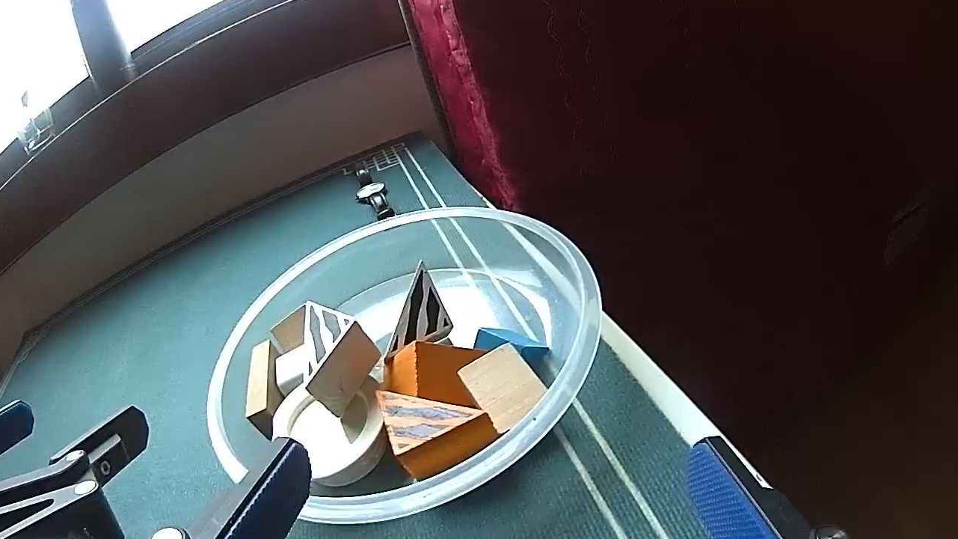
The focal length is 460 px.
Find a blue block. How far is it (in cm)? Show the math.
Position in the image: (488, 339)
Opposite edges: (476, 335), (547, 353)
Span in pixels = √((547 - 476)² + (353 - 335)²) = 73 px
True span ≈ 3.9 cm
Depth = focal length · true span / span in pixels = 460 · 3.9 / 73 = 24.6 cm
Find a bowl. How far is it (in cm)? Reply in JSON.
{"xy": [500, 268], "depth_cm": 31.5}
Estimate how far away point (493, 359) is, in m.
0.222
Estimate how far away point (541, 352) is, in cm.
24.5
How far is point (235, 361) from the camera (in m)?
0.254
